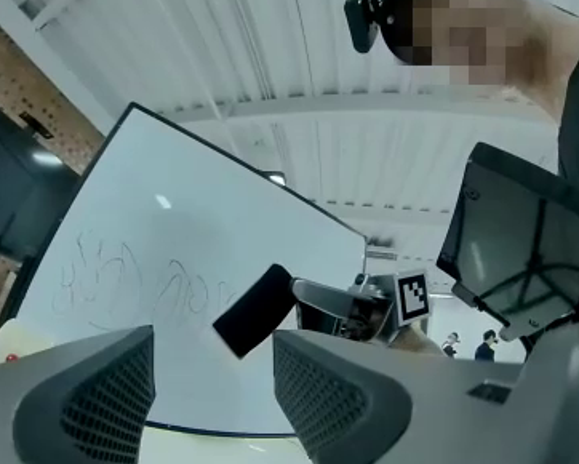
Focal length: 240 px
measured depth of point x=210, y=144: 30.5 inches.
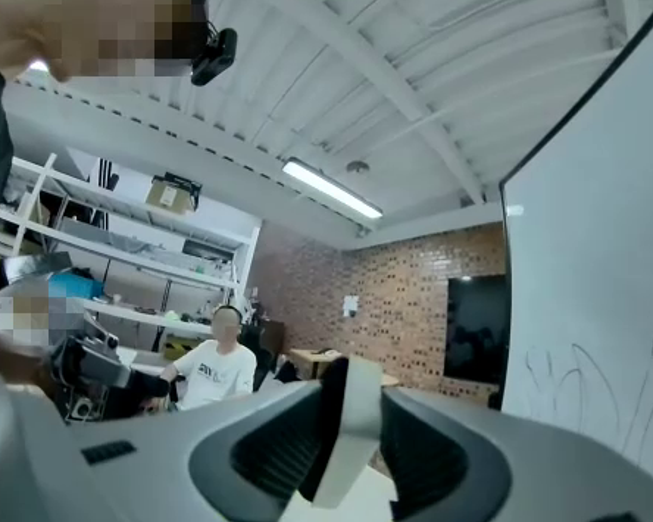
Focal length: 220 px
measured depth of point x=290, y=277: 206.3 inches.
